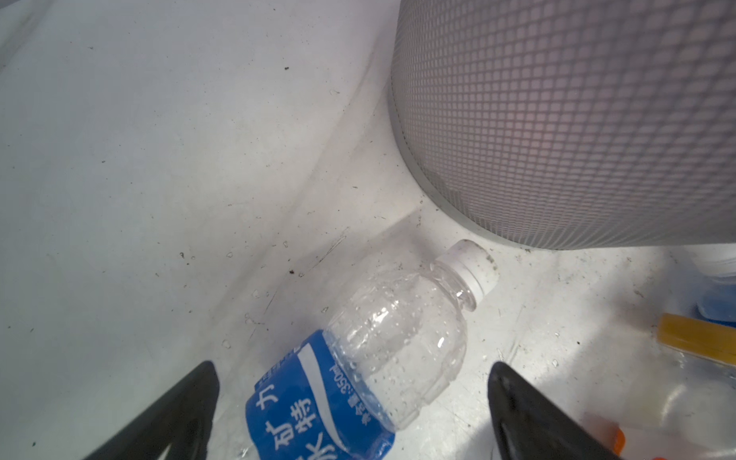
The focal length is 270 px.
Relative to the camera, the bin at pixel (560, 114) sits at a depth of 8.1 centimetres.
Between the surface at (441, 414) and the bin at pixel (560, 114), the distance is 17.0 centimetres.
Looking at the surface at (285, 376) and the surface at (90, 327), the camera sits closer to the surface at (285, 376).
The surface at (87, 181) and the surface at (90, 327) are 9.0 centimetres apart.
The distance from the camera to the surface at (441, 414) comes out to 17.5 centimetres.
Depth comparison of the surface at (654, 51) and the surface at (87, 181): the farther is the surface at (87, 181).
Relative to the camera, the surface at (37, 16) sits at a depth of 18.3 centimetres.
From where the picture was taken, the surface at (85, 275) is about 16.4 centimetres away.
